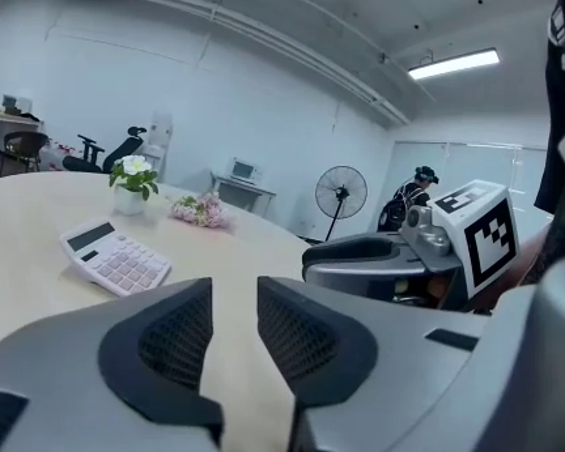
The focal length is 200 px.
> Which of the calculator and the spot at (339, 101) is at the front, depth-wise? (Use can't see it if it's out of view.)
calculator
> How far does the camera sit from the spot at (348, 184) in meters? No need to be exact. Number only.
3.2
